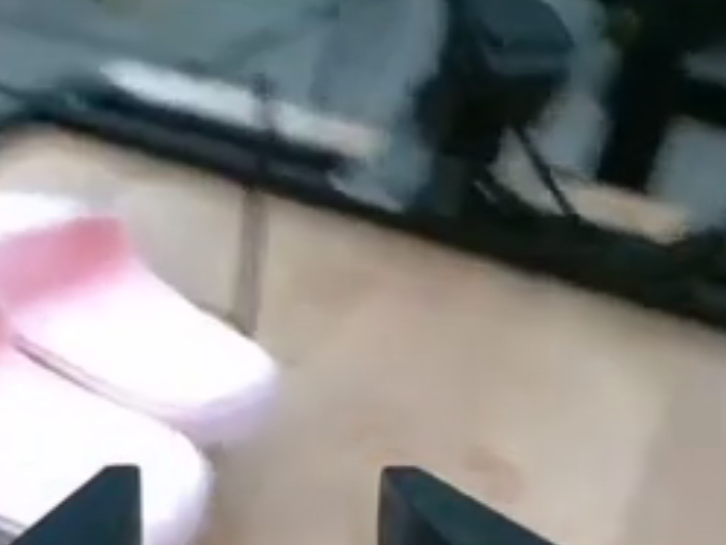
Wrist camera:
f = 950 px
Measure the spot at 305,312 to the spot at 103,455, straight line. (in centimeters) about 27.4 cm
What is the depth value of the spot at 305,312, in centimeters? about 61.4 cm
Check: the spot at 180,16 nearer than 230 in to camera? yes
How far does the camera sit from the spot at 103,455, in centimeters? about 35.0 cm
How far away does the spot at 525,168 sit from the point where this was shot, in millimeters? about 831 mm
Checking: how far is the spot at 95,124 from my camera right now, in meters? about 0.794 m
